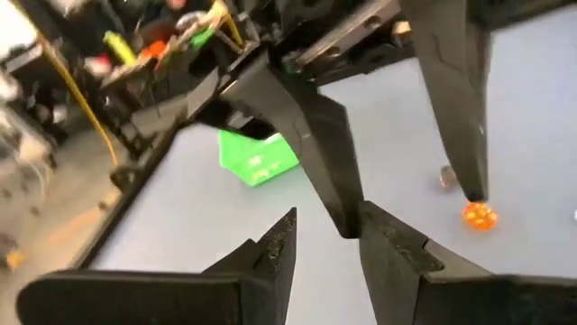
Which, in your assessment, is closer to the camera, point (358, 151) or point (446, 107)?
point (446, 107)

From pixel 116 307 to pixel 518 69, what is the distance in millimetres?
455

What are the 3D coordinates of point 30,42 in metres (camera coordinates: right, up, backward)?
(-1.595, 0.747, -1.767)

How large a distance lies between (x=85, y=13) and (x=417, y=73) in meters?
3.60

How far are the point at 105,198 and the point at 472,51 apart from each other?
9.420ft

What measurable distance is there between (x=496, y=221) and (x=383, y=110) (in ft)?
0.69

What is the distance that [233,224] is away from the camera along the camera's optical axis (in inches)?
13.91

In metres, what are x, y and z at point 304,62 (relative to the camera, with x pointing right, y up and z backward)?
(0.006, 0.047, -0.133)

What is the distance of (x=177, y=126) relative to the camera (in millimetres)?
632

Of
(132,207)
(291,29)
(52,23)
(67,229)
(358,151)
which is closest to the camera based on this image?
(291,29)

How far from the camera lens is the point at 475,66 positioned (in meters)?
0.08

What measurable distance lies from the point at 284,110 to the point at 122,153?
330.6 centimetres

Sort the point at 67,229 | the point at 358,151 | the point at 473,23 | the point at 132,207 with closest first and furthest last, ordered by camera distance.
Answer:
1. the point at 473,23
2. the point at 358,151
3. the point at 132,207
4. the point at 67,229

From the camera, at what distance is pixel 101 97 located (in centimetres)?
200.3

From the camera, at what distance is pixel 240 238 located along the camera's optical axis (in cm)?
33.0

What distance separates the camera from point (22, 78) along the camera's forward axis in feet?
6.19

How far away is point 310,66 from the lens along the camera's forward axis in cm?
13.5

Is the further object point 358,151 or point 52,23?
point 52,23

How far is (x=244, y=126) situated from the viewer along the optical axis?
175 millimetres

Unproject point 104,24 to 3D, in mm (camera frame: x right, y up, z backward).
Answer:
(-1955, 1467, -3018)

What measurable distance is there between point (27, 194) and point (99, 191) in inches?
52.67

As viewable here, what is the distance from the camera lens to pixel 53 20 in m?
2.66

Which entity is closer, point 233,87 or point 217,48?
point 233,87
